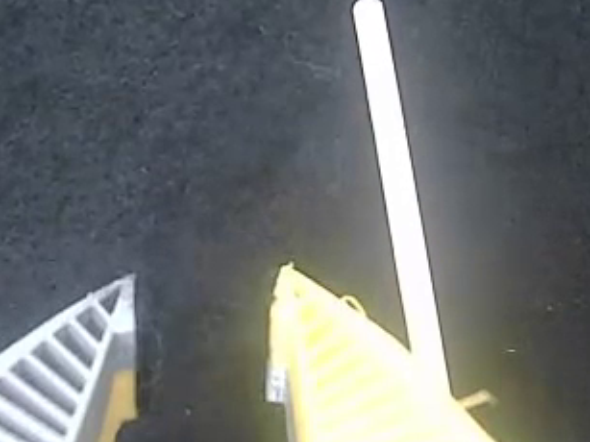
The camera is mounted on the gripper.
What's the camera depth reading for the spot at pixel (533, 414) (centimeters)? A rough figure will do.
17 centimetres.
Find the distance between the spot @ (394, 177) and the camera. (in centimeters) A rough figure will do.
18 centimetres.
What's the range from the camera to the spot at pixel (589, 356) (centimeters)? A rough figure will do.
17 centimetres.
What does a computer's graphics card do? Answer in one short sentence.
It produces the images that are shown on the screen.
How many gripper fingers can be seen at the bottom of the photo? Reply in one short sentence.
Two gripper fingers can be seen.
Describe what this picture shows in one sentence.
A gripper with two pointed, ribbed fingers is over a dark surface, with a long, bright, straight stick beside the right finger, which is lit up yellow.
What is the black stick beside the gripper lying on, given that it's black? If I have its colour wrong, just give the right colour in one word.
White
